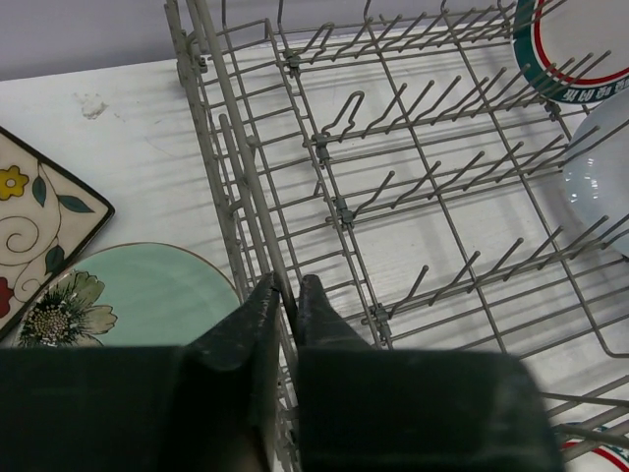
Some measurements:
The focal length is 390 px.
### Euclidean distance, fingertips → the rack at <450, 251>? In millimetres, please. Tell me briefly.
roughly 323 mm

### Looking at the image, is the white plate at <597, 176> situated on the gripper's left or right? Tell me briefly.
The white plate at <597, 176>? right.

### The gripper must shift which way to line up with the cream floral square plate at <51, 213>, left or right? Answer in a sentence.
I'm going with left.

